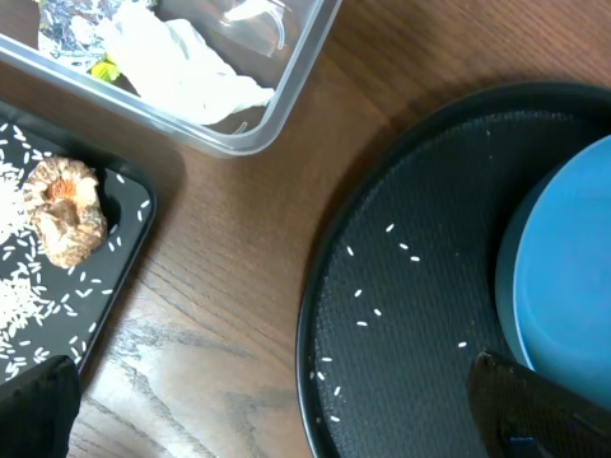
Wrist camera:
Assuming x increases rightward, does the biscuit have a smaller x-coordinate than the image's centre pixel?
yes
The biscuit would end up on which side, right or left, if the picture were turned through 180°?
right
